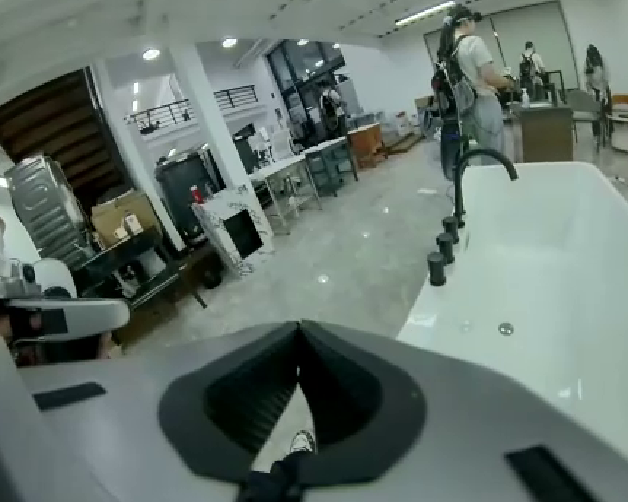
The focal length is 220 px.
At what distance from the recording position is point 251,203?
79.23 inches

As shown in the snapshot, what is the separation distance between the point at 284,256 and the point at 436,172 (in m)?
2.264

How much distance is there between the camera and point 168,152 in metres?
5.879

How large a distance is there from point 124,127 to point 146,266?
4.848ft

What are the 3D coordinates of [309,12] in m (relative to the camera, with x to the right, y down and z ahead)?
(-0.009, -3.631, 2.221)

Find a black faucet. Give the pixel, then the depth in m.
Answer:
(459, 193), 0.672 m

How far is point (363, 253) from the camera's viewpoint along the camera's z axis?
5.921 feet

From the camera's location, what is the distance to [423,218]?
6.269ft

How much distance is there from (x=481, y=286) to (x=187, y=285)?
191.9cm

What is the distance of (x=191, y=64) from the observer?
164.2cm

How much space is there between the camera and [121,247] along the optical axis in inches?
51.85

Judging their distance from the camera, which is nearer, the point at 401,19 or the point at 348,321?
the point at 348,321

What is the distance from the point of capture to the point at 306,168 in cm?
273.9

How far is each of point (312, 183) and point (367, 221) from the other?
1.041 m

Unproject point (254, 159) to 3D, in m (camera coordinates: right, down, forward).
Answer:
(-0.786, -1.186, 2.657)

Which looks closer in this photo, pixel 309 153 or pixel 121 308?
pixel 121 308

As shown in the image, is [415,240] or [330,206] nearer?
[415,240]

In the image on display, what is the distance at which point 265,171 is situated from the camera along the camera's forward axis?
7.998 ft
